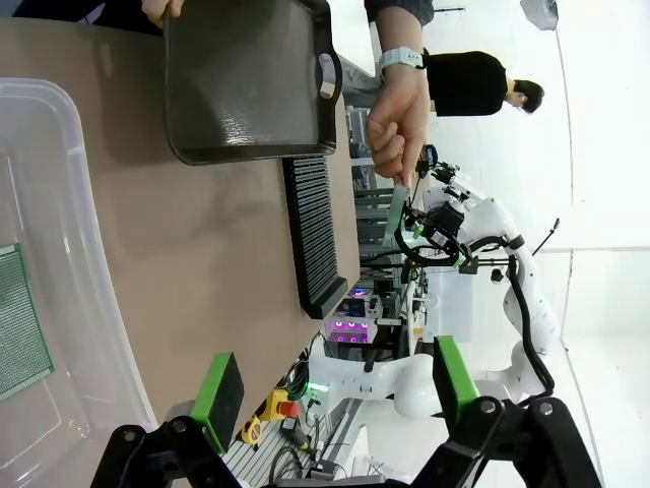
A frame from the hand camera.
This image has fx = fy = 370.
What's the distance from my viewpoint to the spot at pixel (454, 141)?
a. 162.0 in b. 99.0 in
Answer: a. 162.0 in
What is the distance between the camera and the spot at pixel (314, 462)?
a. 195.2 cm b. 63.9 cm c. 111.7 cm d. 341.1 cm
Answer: c. 111.7 cm
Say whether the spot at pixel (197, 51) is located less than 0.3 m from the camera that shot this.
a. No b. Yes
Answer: a. No
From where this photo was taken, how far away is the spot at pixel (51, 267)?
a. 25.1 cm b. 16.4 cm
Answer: a. 25.1 cm
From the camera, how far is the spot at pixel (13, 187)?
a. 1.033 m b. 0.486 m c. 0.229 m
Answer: c. 0.229 m
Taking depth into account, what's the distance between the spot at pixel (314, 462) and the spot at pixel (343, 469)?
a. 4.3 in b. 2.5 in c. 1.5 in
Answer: a. 4.3 in
